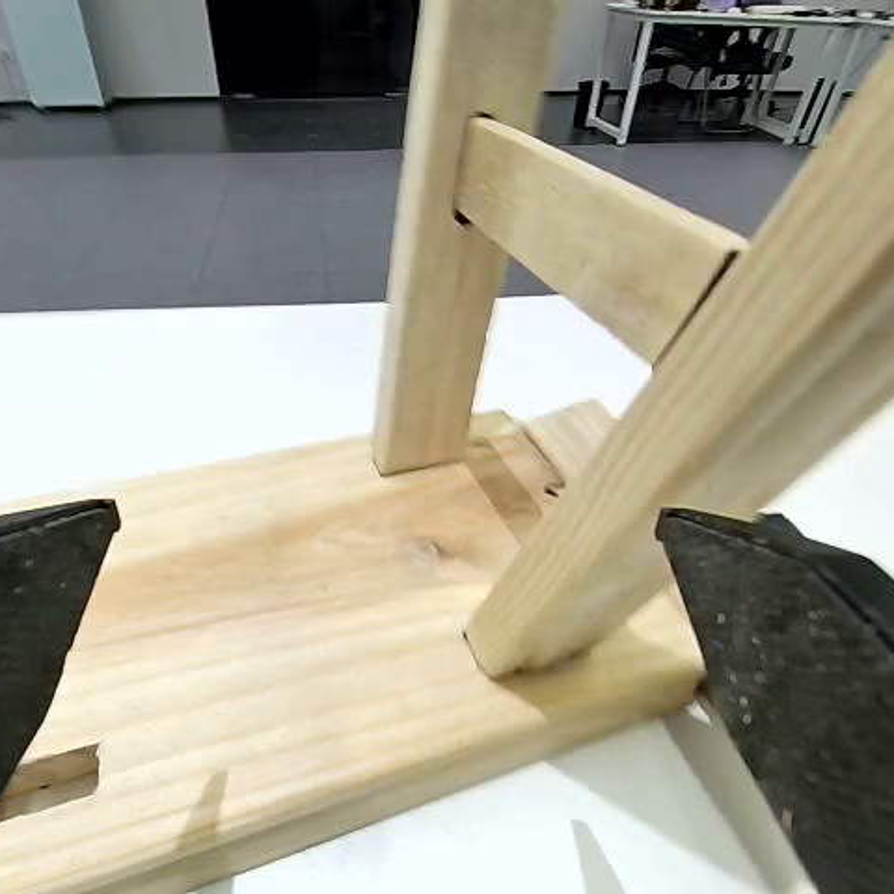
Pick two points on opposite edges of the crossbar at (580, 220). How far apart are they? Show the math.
Real size ~ 2.9 cm
Edge pixels: (537, 275), (615, 176)
Apparent size = sqrt((615 - 537)**2 + (275 - 176)**2) = 126 px
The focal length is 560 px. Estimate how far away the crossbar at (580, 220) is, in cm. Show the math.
Depth = focal length * real size / apparent size = 560 * 2.9 / 126 = 12.9 cm
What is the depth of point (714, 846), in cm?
15.4
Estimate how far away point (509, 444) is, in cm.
26.3
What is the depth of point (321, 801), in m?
0.15
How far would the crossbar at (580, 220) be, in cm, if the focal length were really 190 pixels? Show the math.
Depth = focal length * real size / apparent size = 190 * 2.9 / 126 = 4.4 cm
